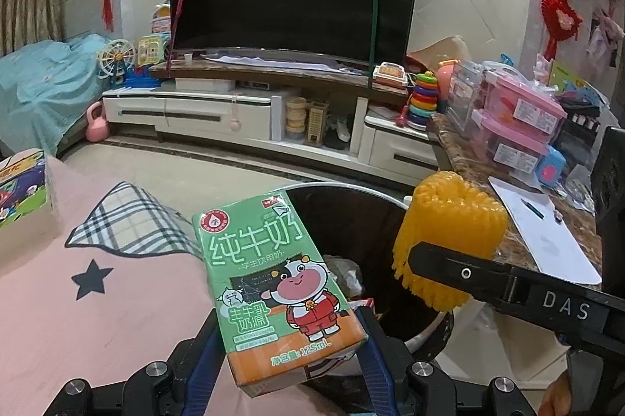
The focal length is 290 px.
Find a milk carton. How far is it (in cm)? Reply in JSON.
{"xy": [276, 287], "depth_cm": 10.4}
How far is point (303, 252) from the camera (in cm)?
11.4
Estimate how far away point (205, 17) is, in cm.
108.3
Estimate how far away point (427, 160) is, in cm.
103.8
